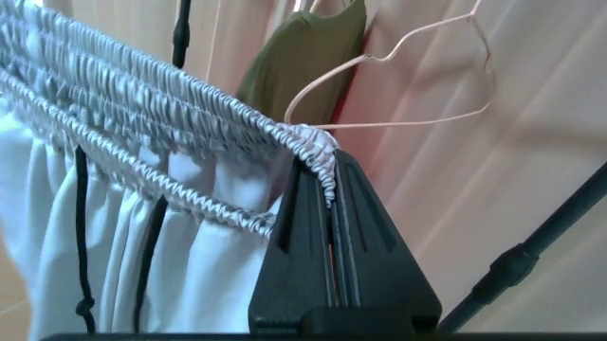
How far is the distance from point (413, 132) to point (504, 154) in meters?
0.153

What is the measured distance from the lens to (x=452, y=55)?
49.5 cm

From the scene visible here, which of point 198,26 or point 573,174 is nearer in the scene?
point 573,174

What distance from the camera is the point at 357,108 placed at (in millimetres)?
629

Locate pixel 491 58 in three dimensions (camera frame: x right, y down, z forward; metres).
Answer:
(0.292, -0.174, 0.469)

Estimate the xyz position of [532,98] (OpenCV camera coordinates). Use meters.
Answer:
(0.346, -0.109, 0.456)

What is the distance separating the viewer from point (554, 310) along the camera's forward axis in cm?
58.3

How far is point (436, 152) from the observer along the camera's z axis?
568mm

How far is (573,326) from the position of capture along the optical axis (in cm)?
57.6

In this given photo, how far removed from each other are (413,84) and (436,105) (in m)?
0.055

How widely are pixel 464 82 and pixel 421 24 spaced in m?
0.118

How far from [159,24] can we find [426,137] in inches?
27.07

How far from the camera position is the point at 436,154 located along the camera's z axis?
570 millimetres

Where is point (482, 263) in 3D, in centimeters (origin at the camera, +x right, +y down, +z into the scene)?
(36.0, 18.5, 60.9)

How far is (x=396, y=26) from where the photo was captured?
20.12 inches

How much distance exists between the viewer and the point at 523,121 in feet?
1.553

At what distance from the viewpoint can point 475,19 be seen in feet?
1.507

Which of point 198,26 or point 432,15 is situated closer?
point 432,15

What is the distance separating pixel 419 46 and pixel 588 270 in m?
0.481

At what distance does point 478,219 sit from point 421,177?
0.127 m
